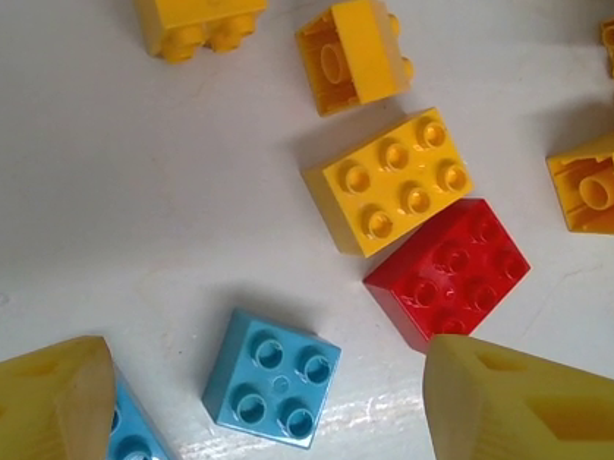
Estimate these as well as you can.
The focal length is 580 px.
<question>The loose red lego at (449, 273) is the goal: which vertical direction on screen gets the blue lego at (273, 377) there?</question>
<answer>Up</answer>
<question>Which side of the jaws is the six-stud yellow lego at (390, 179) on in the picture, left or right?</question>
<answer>Right</answer>
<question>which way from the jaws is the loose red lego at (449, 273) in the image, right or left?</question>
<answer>Right</answer>
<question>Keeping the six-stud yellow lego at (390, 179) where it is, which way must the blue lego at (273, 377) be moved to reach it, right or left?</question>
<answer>Right</answer>
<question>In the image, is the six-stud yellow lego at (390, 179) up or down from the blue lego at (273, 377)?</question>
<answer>Up</answer>
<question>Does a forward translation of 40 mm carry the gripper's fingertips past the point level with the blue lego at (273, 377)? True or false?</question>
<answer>False</answer>
